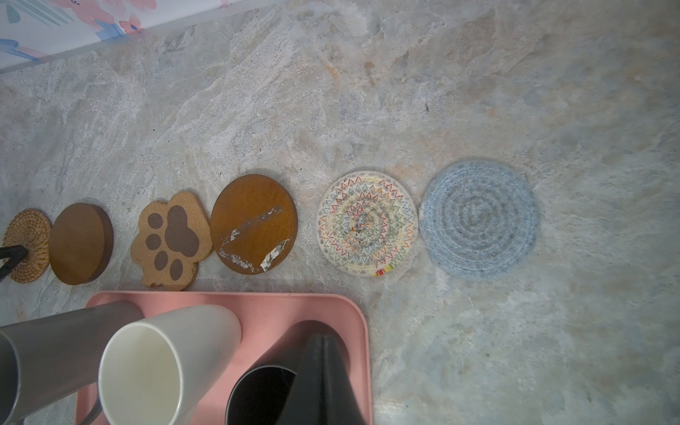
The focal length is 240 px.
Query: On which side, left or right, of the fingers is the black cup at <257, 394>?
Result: left
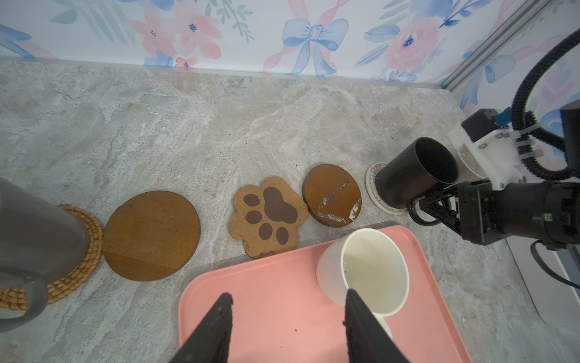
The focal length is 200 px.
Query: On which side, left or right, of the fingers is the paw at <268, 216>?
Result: left
